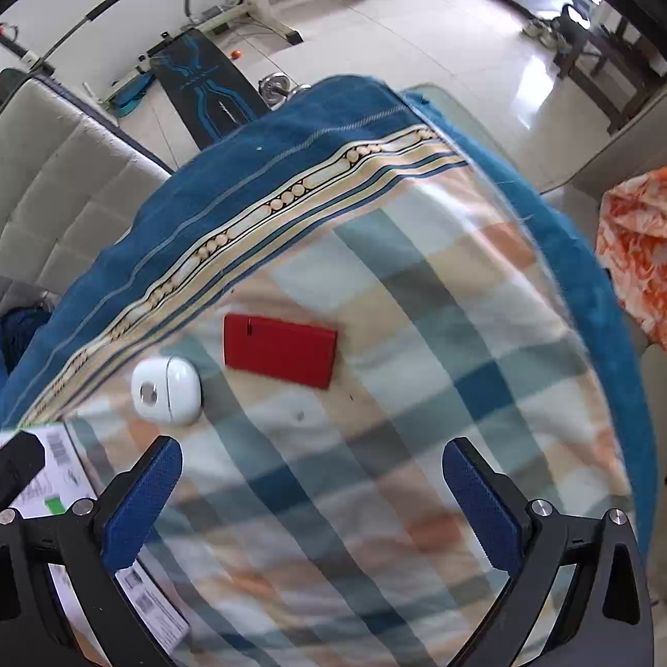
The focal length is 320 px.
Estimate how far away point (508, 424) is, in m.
0.16
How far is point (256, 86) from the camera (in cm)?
88.7
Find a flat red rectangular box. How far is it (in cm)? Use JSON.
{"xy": [280, 350], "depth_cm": 18.0}
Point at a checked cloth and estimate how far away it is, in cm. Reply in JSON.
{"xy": [416, 411], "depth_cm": 17.0}
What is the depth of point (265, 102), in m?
0.84
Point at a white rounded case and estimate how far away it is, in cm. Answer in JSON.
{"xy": [166, 391], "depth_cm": 18.6}
